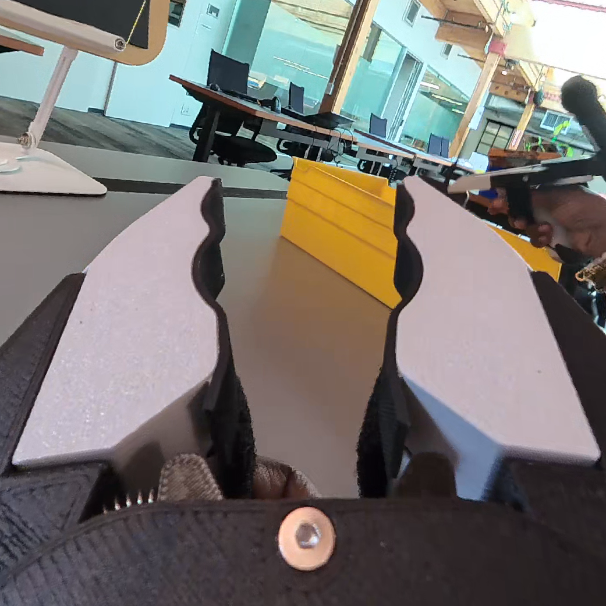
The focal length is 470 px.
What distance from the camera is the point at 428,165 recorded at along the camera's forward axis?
4.73 meters

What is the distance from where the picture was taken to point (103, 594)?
0.171 feet

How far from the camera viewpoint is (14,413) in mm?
71

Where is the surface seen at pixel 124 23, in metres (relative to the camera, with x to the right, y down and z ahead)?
(-0.196, -0.308, 0.468)

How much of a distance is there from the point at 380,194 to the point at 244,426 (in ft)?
1.73

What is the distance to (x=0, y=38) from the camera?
1.38 m

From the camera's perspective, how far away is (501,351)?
7.7cm

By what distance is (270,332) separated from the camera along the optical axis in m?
0.36

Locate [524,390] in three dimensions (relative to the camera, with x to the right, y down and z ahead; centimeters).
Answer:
(3.3, 1.2, 7.2)

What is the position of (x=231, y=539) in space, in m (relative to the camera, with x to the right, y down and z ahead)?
(-0.007, 0.024, 0.055)

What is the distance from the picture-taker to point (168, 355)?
0.08m

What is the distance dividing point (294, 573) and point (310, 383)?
27.1 centimetres

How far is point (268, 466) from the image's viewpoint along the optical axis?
0.24 meters

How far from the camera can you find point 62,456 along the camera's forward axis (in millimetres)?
67
